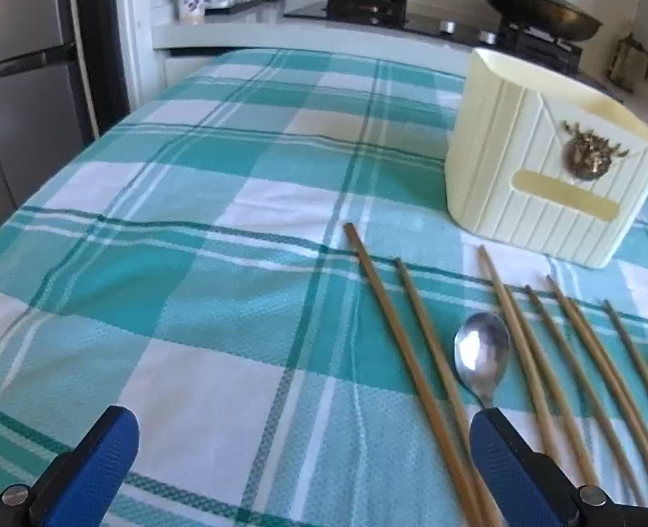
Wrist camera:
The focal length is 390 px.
**Question:** farther from camera: the point at 550,162 than the point at 378,383?
**Answer:** yes

**Question:** farther from camera: the point at 514,238 than the point at 206,298?
**Answer:** yes

**Question:** farther from camera: the point at 152,106 than the point at 324,213?
**Answer:** yes

**Question:** Need depth of the point at 350,211 from the camera. In centimeters, please.
**Answer:** Maybe 29.8 centimeters.

